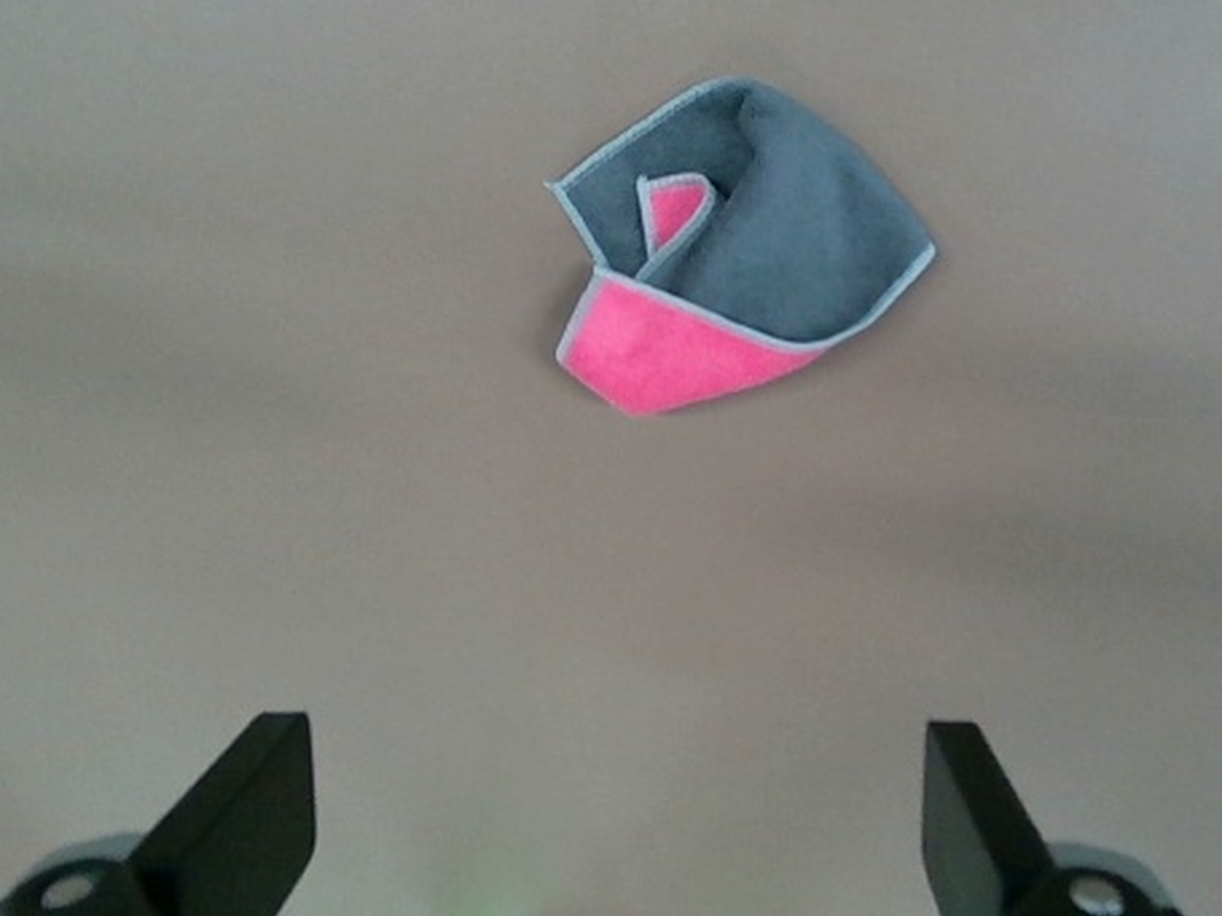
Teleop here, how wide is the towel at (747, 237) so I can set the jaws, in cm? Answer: 18.3
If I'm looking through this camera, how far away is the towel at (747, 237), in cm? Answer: 51.3
